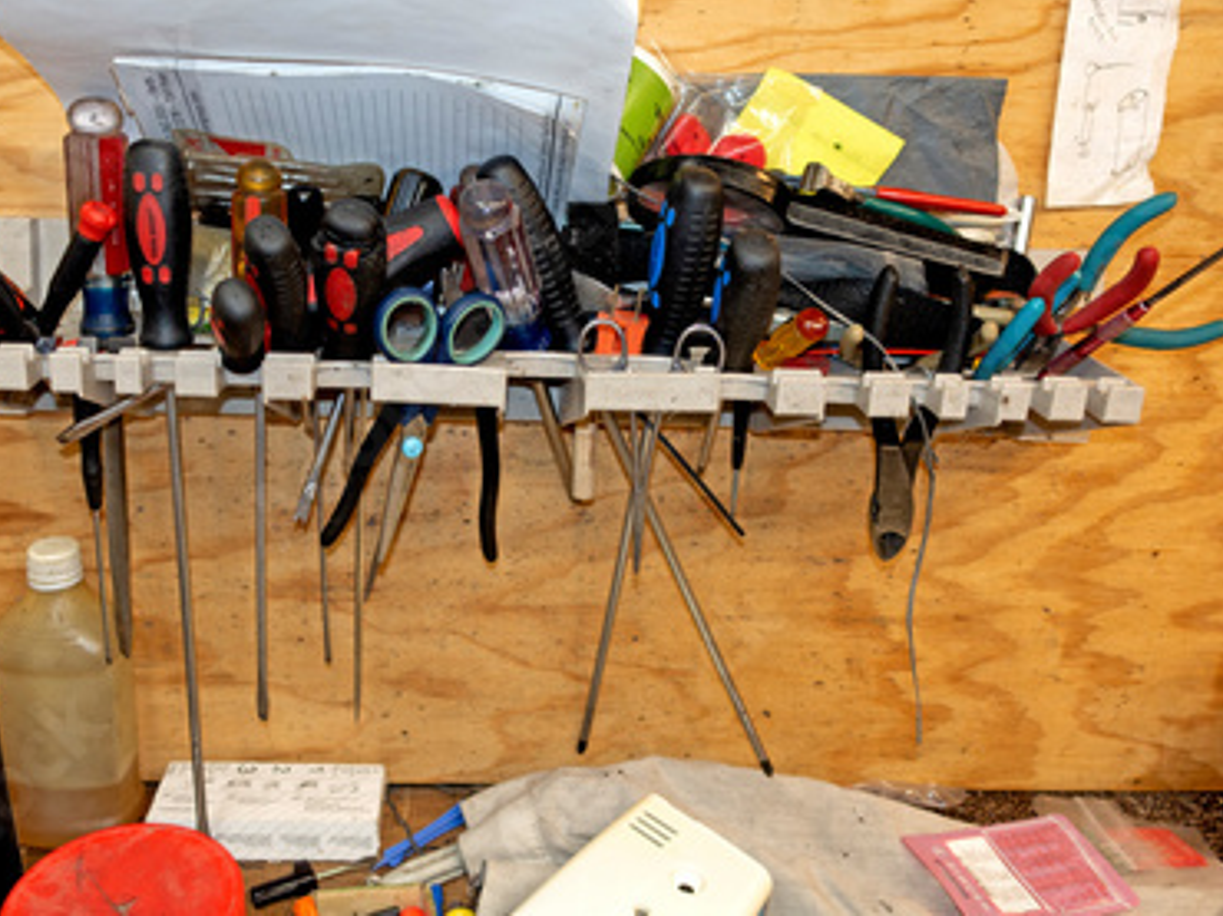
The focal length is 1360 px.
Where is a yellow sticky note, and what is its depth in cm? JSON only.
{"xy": [814, 130], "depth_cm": 58.8}
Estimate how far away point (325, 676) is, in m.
0.68
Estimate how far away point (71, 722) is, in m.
0.62
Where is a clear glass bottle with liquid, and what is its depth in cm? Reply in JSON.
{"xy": [64, 706], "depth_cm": 61.9}
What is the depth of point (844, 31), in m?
0.59
